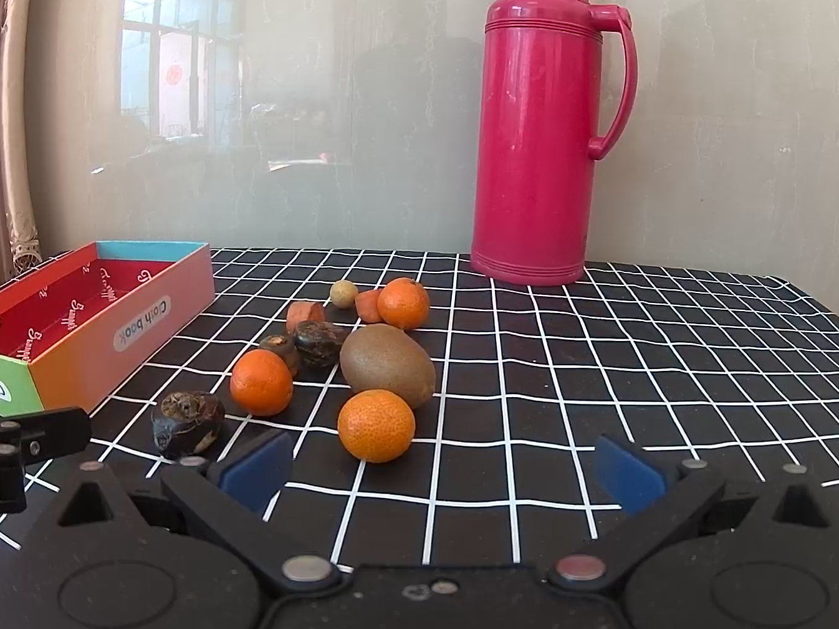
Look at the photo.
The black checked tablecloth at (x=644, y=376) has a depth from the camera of 0.331 m.
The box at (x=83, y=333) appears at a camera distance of 0.235 m.
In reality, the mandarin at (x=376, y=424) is 0.041 m wide.
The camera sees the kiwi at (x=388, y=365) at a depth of 0.264 m.
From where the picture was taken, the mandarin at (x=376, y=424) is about 0.228 m away.
